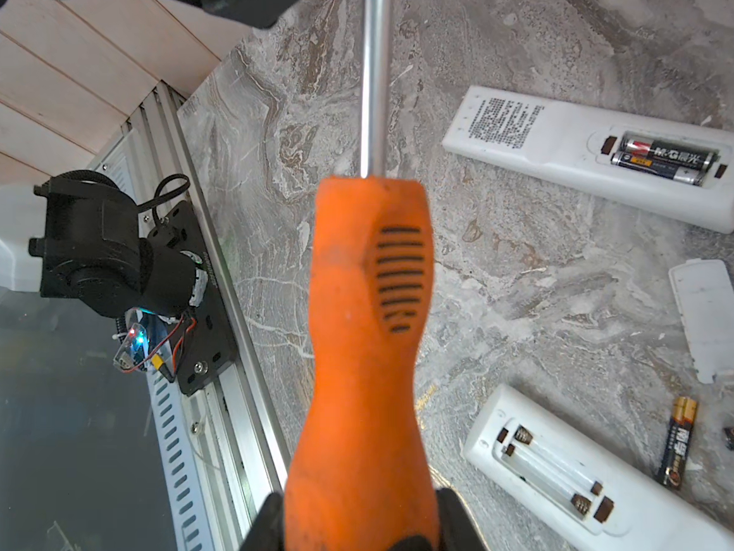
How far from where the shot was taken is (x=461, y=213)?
1.042ft

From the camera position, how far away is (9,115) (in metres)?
0.530

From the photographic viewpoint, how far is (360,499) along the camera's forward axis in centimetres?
6.7

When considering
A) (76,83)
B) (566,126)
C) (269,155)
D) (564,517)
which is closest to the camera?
(564,517)

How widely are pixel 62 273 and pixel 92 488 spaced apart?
0.827 feet

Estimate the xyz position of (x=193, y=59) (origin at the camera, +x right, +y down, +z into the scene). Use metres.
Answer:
(-0.241, -0.281, 0.578)

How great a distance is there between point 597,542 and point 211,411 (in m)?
0.305

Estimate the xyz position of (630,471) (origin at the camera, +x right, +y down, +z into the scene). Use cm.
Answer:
(13.2, 9.2, 21.9)

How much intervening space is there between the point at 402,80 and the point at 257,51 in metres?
0.212

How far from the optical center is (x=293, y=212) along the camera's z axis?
0.397 metres

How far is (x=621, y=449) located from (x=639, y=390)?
3.2 centimetres

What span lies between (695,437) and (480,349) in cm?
11.6

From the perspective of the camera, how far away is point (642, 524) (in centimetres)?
20.9

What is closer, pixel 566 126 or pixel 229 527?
pixel 566 126

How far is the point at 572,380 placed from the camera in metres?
0.256

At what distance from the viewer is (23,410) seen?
53.0 centimetres

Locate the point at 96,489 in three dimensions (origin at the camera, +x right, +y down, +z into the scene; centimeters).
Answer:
(-27.8, 20.6, 42.6)

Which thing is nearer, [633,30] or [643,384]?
[643,384]

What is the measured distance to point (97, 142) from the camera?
0.606m

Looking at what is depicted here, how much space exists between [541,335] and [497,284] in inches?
1.65

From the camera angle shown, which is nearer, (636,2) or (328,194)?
(328,194)

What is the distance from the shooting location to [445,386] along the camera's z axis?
29.0 cm

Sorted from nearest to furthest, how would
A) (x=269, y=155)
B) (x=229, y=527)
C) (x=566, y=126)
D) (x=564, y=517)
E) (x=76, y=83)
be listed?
(x=564, y=517) < (x=566, y=126) < (x=229, y=527) < (x=269, y=155) < (x=76, y=83)
